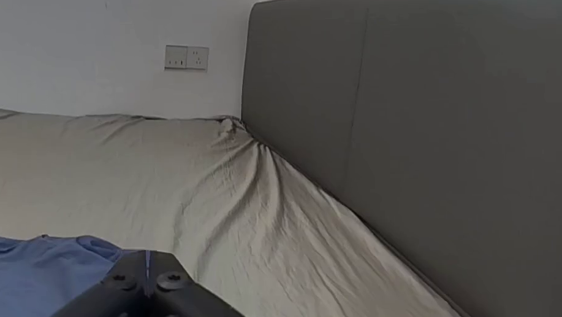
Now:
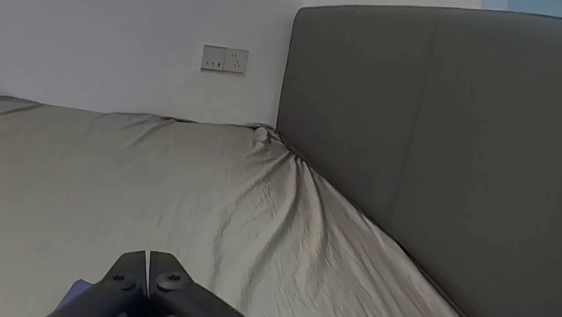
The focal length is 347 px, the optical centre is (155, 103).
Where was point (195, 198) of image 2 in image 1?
[158, 183]
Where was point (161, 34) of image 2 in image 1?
[125, 38]
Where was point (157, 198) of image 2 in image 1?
[122, 185]
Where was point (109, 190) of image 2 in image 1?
[78, 182]
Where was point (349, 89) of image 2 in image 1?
[299, 73]
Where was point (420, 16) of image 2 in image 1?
out of view
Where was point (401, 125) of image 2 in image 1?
[345, 100]
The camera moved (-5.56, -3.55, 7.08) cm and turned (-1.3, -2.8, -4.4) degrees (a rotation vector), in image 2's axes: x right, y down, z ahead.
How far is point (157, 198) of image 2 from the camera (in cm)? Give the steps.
Match in image 1: (122, 185)
Lens distortion: small
Without the rotation = (122, 185) rotated by (1.3, 2.8, 4.4) degrees = (133, 174)
Shift in x = 133 - 157 = -24 px
Pixels from centre = 133 - 155 = -22 px
Depth = (focal length · move right - pixels from centre · move ahead) / shift = (347 · (-5.56) - (-22) · 7.08) / (-24) = (-1929.32 - (-155.76)) / (-24) = -1773.56 / (-24) = 73.9 cm
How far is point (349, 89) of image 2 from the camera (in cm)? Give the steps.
Match in image 1: (299, 73)
Lens distortion: too large to triangulate
Estimated depth ≈ 82.9 cm
